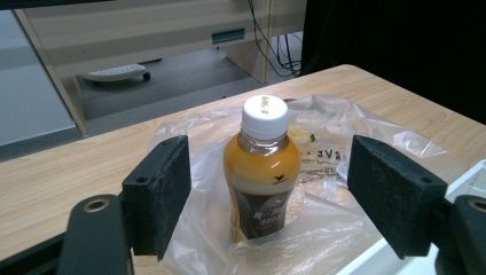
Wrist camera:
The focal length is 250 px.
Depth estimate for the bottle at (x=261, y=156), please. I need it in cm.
Roughly 16.5 centimeters.
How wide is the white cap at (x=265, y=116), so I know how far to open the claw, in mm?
It measures about 28 millimeters.
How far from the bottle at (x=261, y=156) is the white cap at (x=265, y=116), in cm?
Close to 2.9 centimeters.
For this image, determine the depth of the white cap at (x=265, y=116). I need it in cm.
That's 15.3 centimeters.
